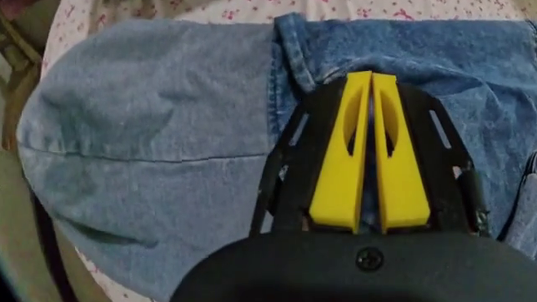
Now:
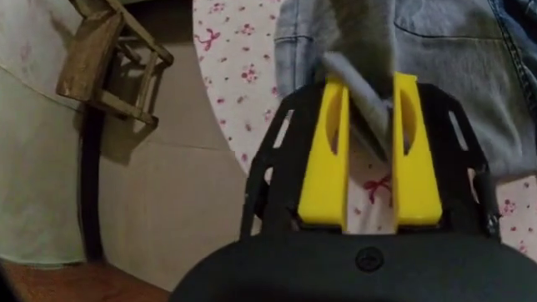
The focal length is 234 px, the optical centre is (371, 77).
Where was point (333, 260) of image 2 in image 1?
on the gripper
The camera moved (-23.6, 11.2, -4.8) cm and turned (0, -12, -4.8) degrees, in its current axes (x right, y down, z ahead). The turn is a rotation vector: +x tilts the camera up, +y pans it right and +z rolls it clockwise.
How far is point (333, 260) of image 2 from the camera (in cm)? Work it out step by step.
In image 1: it moves with the camera, so can't triangulate
Estimated depth ≈ 4.4 cm
